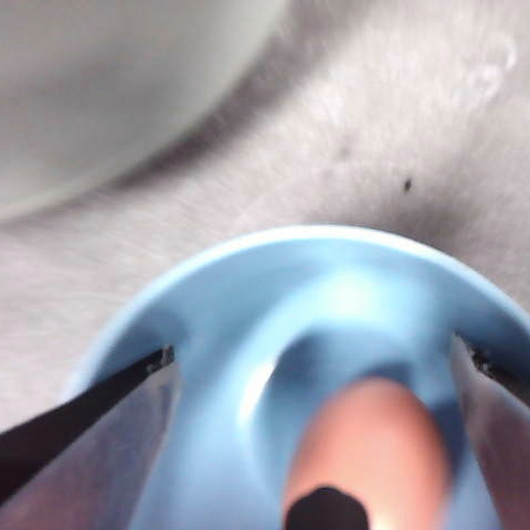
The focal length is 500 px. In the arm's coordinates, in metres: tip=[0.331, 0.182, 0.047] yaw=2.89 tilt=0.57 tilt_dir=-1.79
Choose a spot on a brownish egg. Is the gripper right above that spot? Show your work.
Brownish egg: pixel (372, 454)
Where the gripper would land: (319, 360)
Gap right in the image ~ 0.013 m
Gap up in the image ~ -0.022 m
Image right, in the arm's axes = (cos(yaw), sin(yaw)) = (cos(2.89), sin(2.89)) = (-0.969, 0.249)
Image up, in the arm's axes = (-sin(yaw), cos(yaw)) = (-0.249, -0.969)
Move = gap right * image right + gap up * image up = 0.013 * (-0.969, 0.249) + (-0.022) * (-0.249, -0.969) = (-0.007, 0.025) m
Goal = tip + move = (0.331, 0.182) + (-0.007, 0.025) = (0.324, 0.207) m
Distance to move = sqrt((-0.007)**2 + 0.025**2) = 0.026 m
Lined up (within 0.02 m)? 0.026 >= 0.02, so no
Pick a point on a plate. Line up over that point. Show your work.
Plate: pixel (211, 331)
Where the gripper would land: (319, 360)
Gap right in the image ~ -0.031 m
Gap up in the image ~ 0.007 m
Image right, in the arm's axes = (cos(yaw), sin(yaw)) = (cos(2.89), sin(2.89)) = (-0.969, 0.249)
Image up, in the arm's axes = (-sin(yaw), cos(yaw)) = (-0.249, -0.969)
Move = gap right * image right + gap up * image up = -0.031 * (-0.969, 0.249) + 0.007 * (-0.249, -0.969) = (0.028, -0.015) m
Goal = tip + move = (0.331, 0.182) + (0.028, -0.015) = (0.359, 0.167) m
Distance to move = sqrt(0.028**2 + (-0.015)**2) = 0.032 m
Lined up already (within 0.02 m)? 0.032 >= 0.02, so no
